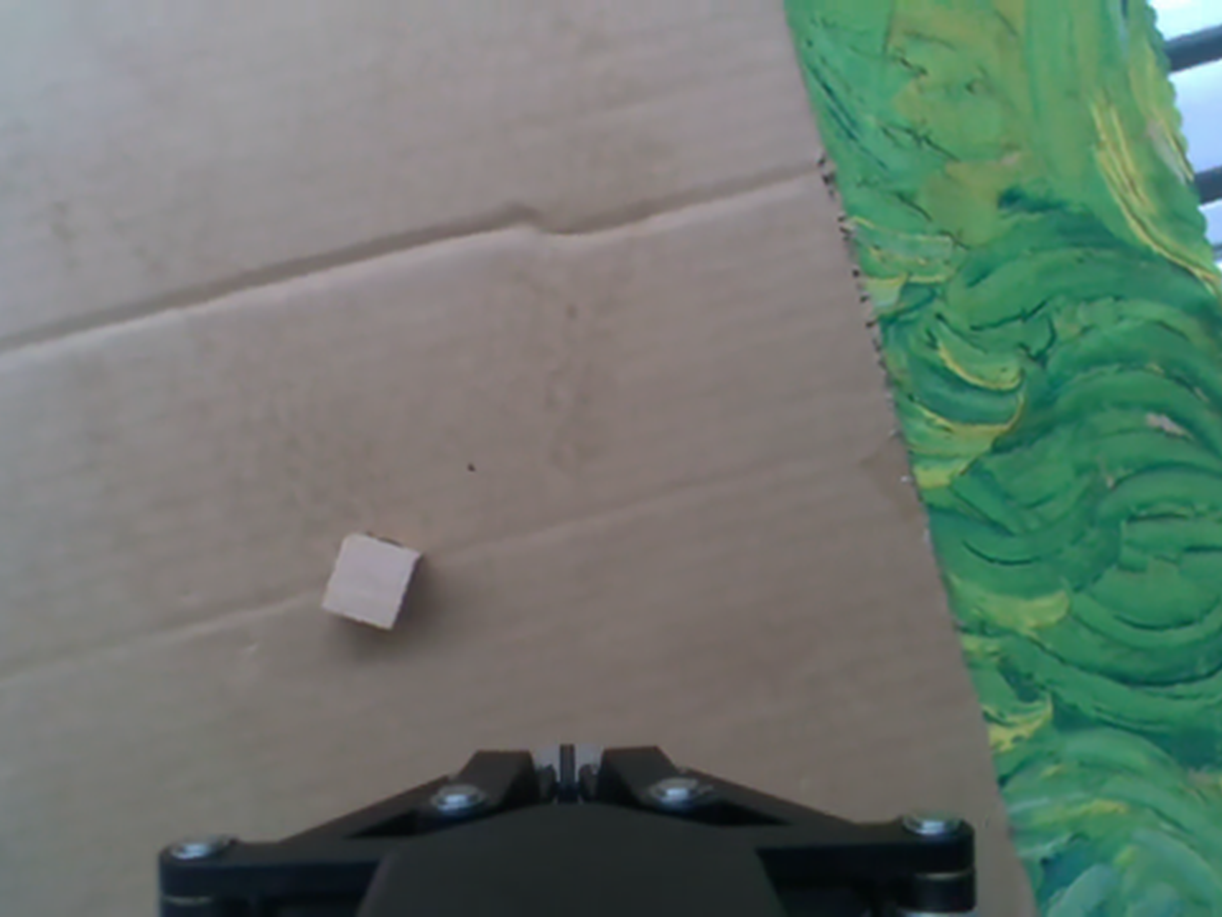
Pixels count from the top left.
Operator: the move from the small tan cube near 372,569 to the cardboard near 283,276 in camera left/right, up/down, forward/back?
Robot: Left 0.027 metres, then up 0.080 metres, then forward 0.015 metres
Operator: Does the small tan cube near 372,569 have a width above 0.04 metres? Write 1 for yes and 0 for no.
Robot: 0
